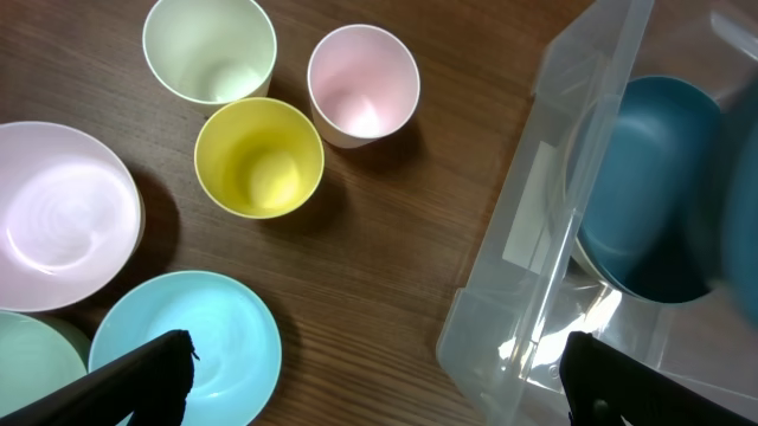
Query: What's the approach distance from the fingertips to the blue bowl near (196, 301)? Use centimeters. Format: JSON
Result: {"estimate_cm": 16.6}
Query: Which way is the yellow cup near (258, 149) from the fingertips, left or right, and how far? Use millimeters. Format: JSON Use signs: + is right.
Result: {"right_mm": -98}
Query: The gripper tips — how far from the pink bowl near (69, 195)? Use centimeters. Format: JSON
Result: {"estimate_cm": 29.9}
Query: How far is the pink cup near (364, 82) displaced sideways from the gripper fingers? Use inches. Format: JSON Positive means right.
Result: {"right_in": -0.5}
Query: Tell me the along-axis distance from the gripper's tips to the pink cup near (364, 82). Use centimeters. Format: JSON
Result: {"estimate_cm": 26.5}
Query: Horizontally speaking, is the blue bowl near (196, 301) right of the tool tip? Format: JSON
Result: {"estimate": false}
